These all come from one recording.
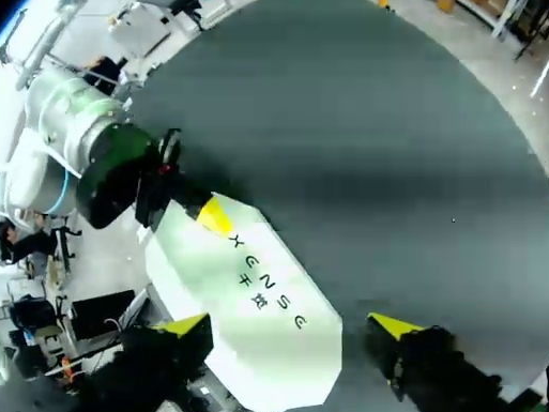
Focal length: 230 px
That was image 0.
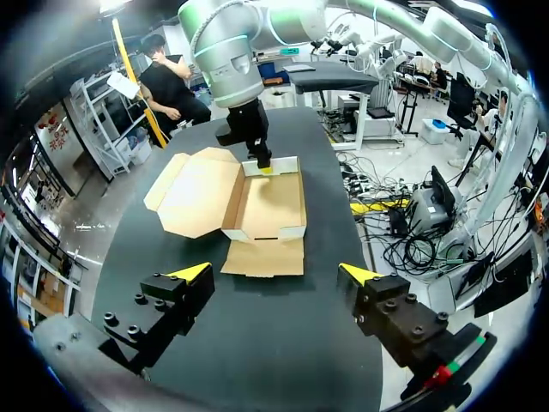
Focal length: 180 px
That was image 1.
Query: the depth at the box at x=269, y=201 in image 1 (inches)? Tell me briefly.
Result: About 15.3in.
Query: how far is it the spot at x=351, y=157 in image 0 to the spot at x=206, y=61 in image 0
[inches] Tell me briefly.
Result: The distance is about 15.8in.
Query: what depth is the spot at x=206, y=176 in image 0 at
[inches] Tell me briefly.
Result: The camera is 14.6in from the spot at x=206, y=176 in image 0.
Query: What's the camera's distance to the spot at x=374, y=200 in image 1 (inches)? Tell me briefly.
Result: Maybe 47.7in.
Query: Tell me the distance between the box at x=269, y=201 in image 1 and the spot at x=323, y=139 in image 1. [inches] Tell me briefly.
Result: 11.1in or so.
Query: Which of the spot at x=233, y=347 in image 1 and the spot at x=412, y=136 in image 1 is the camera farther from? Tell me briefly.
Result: I'd go with the spot at x=412, y=136 in image 1.
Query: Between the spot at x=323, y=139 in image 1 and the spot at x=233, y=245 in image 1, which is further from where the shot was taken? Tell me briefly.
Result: That's the spot at x=323, y=139 in image 1.
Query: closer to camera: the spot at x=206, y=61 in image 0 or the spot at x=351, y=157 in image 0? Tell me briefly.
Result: The spot at x=351, y=157 in image 0 is the nearer one.
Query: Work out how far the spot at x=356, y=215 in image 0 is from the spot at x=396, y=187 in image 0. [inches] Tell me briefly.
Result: I get 2.8in.
